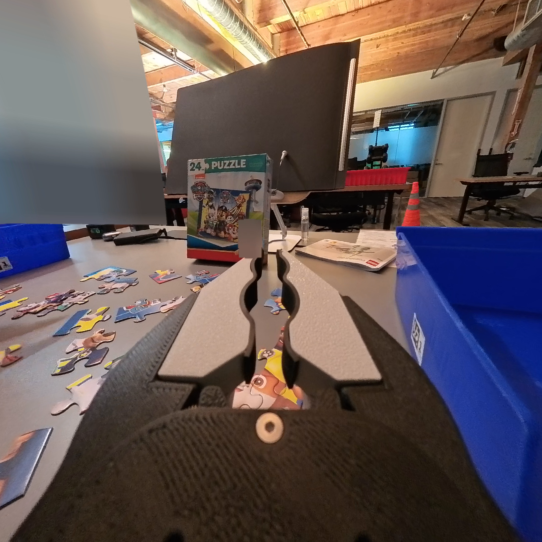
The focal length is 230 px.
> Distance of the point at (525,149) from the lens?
around 4706 mm
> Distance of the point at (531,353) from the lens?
around 222 mm
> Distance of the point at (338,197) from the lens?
around 1905 mm
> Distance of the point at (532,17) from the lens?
around 2970 mm
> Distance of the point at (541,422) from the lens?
around 162 mm
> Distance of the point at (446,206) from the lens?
around 4928 mm
